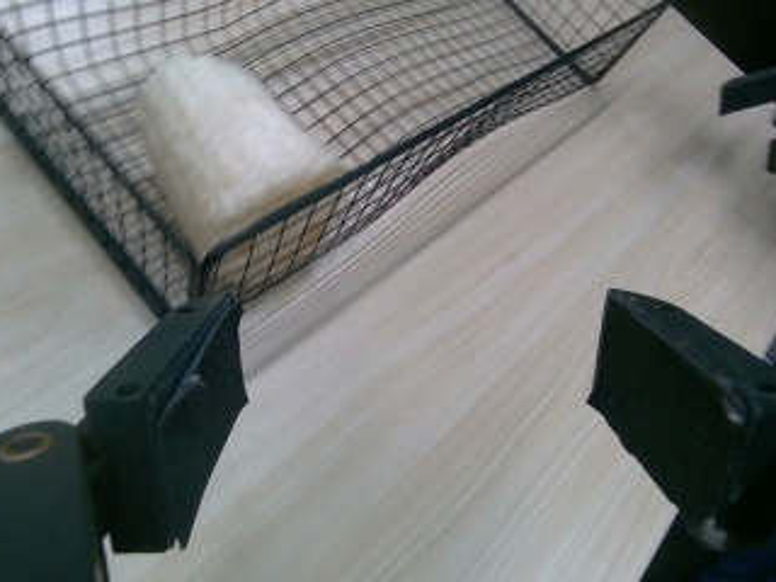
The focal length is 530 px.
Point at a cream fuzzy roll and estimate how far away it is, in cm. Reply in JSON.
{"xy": [238, 161], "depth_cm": 18.7}
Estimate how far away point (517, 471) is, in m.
0.245
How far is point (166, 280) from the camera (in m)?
0.226
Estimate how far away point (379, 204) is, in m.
0.282
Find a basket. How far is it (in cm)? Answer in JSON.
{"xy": [401, 76], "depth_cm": 33.6}
